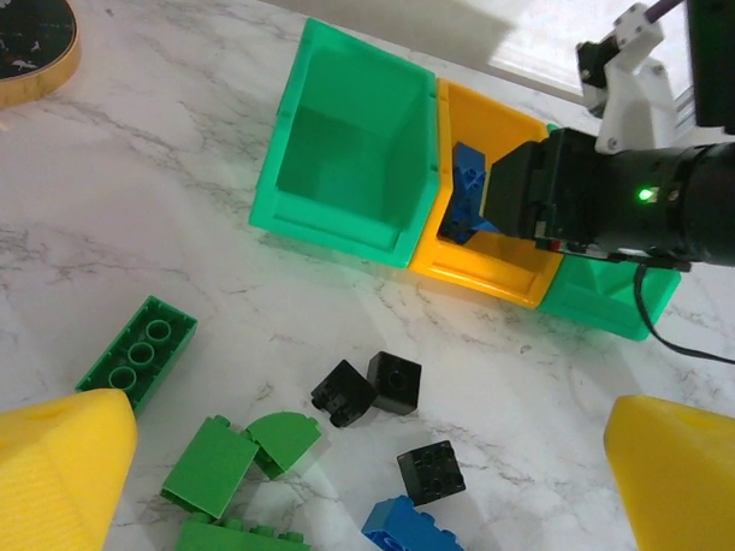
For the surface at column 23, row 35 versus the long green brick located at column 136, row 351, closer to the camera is the long green brick located at column 136, row 351.
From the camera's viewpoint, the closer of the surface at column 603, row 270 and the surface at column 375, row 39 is the surface at column 603, row 270.
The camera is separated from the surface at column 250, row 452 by 244 mm.
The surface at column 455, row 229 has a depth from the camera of 411 mm.
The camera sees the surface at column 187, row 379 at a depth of 279 mm.
